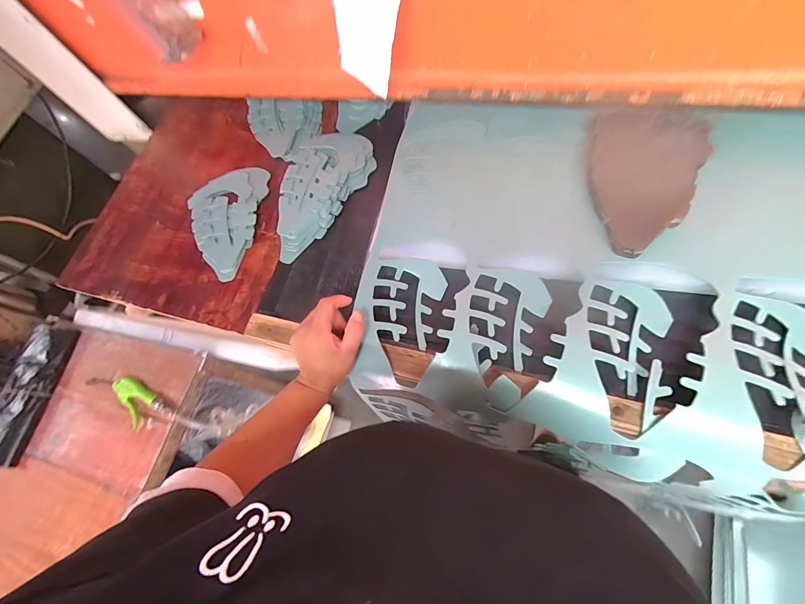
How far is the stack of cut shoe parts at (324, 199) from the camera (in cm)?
58.9
